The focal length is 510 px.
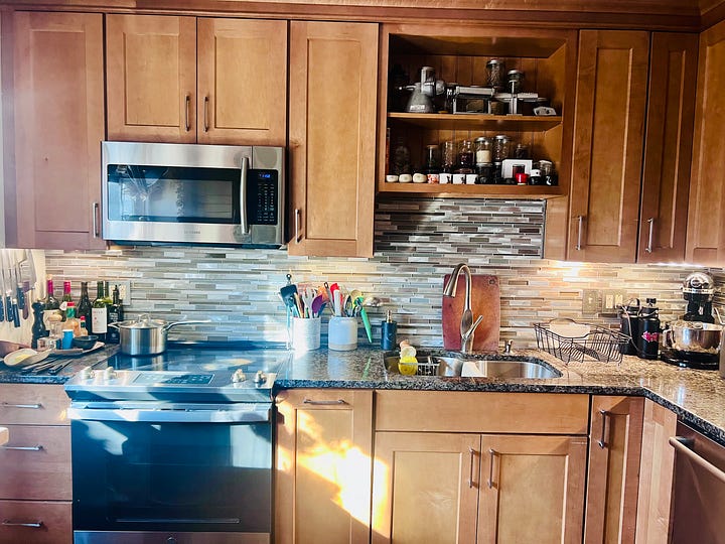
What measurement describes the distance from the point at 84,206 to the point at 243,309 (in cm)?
81

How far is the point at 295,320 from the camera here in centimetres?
230

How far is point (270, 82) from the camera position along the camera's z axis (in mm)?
2078

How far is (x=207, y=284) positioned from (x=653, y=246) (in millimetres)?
1999

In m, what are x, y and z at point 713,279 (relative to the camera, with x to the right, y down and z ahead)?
(1.67, 0.04, 2.43)

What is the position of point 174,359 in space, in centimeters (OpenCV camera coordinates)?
(-81, 38, 220)

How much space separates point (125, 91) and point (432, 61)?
4.41 ft

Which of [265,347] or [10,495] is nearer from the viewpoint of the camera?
[10,495]

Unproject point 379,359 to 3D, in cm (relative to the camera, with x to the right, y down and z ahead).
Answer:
(7, 38, 222)

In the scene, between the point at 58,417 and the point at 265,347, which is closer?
the point at 58,417

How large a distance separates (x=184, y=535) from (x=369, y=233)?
1.34 metres

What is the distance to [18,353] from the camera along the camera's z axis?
1946mm

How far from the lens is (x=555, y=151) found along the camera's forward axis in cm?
224

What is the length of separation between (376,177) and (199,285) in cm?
100

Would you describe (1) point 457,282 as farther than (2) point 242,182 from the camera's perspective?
Yes

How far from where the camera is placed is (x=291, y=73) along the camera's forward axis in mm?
2084

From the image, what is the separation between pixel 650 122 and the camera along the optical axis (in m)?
2.12

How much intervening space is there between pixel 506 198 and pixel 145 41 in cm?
172

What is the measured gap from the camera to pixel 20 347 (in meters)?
2.10

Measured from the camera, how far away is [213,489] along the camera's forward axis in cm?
185

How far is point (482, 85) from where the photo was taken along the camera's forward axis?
2.37m
